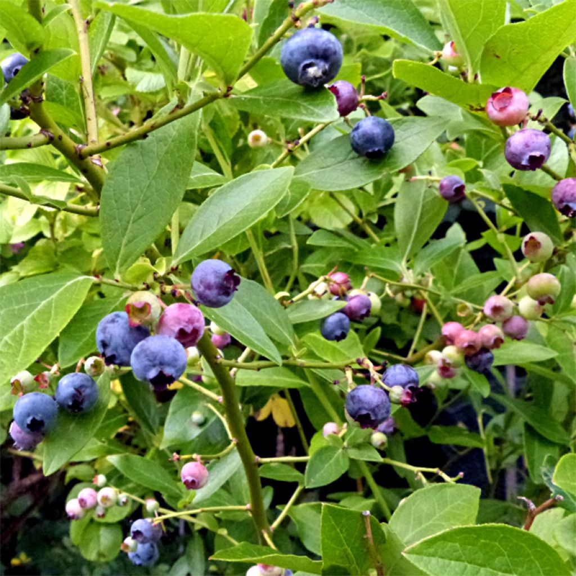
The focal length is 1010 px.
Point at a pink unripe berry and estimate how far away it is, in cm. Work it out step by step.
Position in the image: (507, 106)
Opposite edges: (487, 114), (527, 98)
Span in pixels = √((527 - 487)² + (114 - 98)²) = 43 px
Real span ≈ 1.2 cm
Depth = focal length · real span / span in pixels = 1010 · 1.2 / 43 = 28.2 cm
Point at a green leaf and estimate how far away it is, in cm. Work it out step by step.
Position in the image: (146, 190)
Opposite edges: (109, 264), (190, 115)
Span in pixels = √((190 - 109)² + (264 - 115)²) = 170 px
Real span ≈ 4.3 cm
Depth = focal length · real span / span in pixels = 1010 · 4.3 / 170 = 25.5 cm
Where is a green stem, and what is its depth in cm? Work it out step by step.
Position in the image: (238, 433)
Opposite edges: (207, 331), (264, 540)
Span in pixels = √((264 - 207)² + (540 - 331)²) = 217 px
Real span ≈ 6.7 cm
Depth = focal length · real span / span in pixels = 1010 · 6.7 / 217 = 31.2 cm
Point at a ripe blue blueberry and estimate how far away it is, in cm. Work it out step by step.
Position in the image: (311, 57)
Opposite edges: (282, 66), (341, 48)
Span in pixels = √((341 - 282)² + (66 - 48)²) = 62 px
Real span ≈ 1.6 cm
Depth = focal length · real span / span in pixels = 1010 · 1.6 / 62 = 26.1 cm
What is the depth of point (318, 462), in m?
0.343
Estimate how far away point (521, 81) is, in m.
0.290
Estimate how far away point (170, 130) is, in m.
0.257
